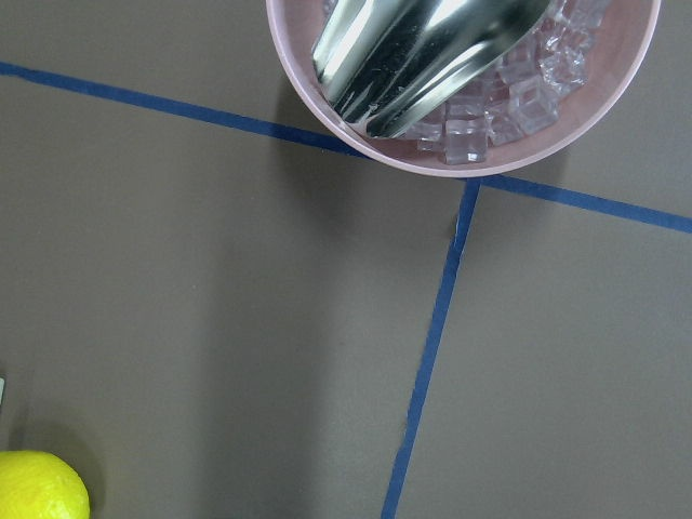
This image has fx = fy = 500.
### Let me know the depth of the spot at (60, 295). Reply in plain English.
It's roughly 38.0 cm from the lens.

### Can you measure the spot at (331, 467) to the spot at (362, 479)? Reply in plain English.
~2.5 cm

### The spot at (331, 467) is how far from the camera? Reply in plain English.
The camera is 37.2 cm from the spot at (331, 467).

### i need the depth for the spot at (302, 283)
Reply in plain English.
Its depth is about 36.6 cm.

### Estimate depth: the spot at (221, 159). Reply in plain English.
36.5 cm.

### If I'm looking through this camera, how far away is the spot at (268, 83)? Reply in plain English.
I'd say 36.0 cm.

